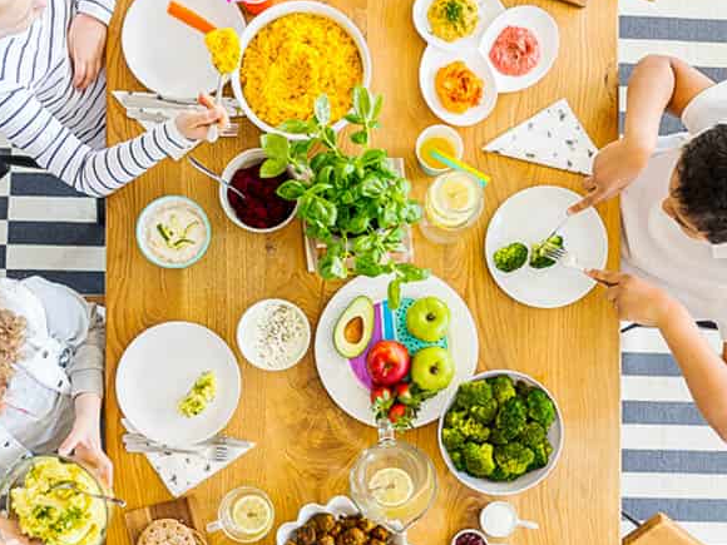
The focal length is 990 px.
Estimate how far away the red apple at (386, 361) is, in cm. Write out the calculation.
Edges: (388, 340), (388, 388)
Real size ≈ 9.9 cm
Size in pixels = 388 - 340 = 48 px
Distance = focal length · real size / size in pixels = 990 · 9.9 / 48 = 204.2 cm
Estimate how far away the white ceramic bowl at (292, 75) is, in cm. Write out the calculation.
Edges: (233, 74), (372, 73)
Real size ≈ 29.1 cm
Size in pixels = √((372 - 233)² + (74 - 73)²) = 139 px
Distance = focal length · real size / size in pixels = 990 · 29.1 / 139 = 207.3 cm
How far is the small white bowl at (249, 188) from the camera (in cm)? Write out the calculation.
Edges: (255, 149), (255, 234)
Real size ≈ 17.8 cm
Size in pixels = 234 - 149 = 85 px
Distance = focal length · real size / size in pixels = 990 · 17.8 / 85 = 207.3 cm
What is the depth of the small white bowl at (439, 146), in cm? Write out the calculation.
Edges: (436, 124), (436, 176)
Real size ≈ 11.0 cm
Size in pixels = 176 - 124 = 52 px
Distance = focal length · real size / size in pixels = 990 · 11.0 / 52 = 209.4 cm
